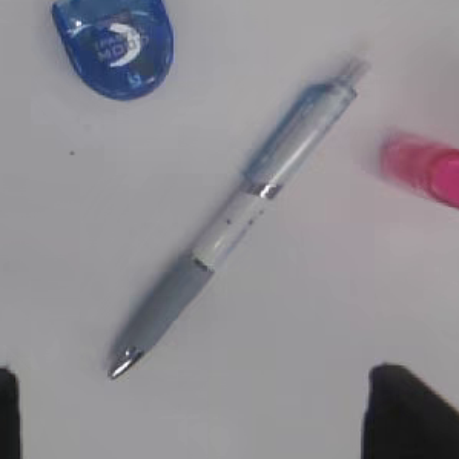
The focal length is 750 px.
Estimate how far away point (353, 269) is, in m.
0.296
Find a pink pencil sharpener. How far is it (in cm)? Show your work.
Position in the image: (444, 175)
Endpoints: (429, 197), (450, 146)
Apparent size = √((450 - 429)² + (197 - 146)²) = 55 px
Physical size ≈ 1.9 cm
Depth = focal length · physical size / apparent size = 750 · 1.9 / 55 = 25.9 cm
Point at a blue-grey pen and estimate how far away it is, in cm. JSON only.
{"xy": [232, 217], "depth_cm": 27.7}
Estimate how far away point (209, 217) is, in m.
0.284
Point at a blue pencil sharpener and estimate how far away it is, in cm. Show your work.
Position in the image: (117, 34)
Endpoints: (67, 59), (168, 17)
Apparent size = √((168 - 67)² + (59 - 17)²) = 109 px
Physical size ≈ 3.6 cm
Depth = focal length · physical size / apparent size = 750 · 3.6 / 109 = 24.8 cm
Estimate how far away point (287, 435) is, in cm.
30.7
